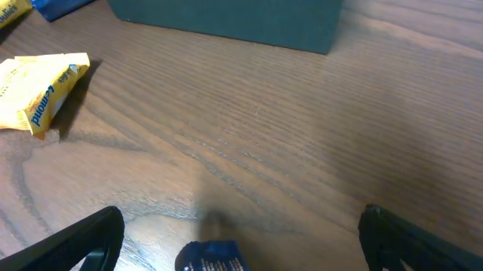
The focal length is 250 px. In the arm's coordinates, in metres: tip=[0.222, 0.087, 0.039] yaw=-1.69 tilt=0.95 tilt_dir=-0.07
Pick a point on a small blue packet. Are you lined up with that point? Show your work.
Small blue packet: at (212, 255)
Spot straight below the gripper: (245, 239)
Error right in the image ≈ -0.015 m
Error up in the image ≈ -0.009 m
Image right, in the arm's axes = (cos(yaw), sin(yaw)) = (cos(-1.69), sin(-1.69)) = (-0.119, -0.993)
Image up, in the arm's axes = (-sin(yaw), cos(yaw)) = (0.993, -0.119)
Move = error right · image right + error up · image up = -0.015 · (-0.119, -0.993) + (-0.009) · (0.993, -0.119) = (-0.007, 0.016) m
Goal = tip + move = (0.222, 0.087) + (-0.007, 0.016) = (0.215, 0.103) m
Distance to move = √((-0.007)² + 0.016²) = 0.017 m
Lined up (within 0.02 m)? 0.017 < 0.02, so yes
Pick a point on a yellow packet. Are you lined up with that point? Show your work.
Yellow packet: at (39, 78)
Spot straight below the gripper: (245, 239)
Error right in the image ≈ -0.147 m
Error up in the image ≈ 0.104 m
Image right, in the arm's axes = (cos(yaw), sin(yaw)) = (cos(-1.69), sin(-1.69)) = (-0.119, -0.993)
Image up, in the arm's axes = (-sin(yaw), cos(yaw)) = (0.993, -0.119)
Move = error right · image right + error up · image up = -0.147 · (-0.119, -0.993) + 0.104 · (0.993, -0.119) = (0.121, 0.134) m
Goal = tip + move = (0.222, 0.087) + (0.121, 0.134) = (0.343, 0.221) m
Distance to move = √(0.121² + 0.134²) = 0.181 m
Lined up (within 0.02 m)? 0.181 ≥ 0.02, so no
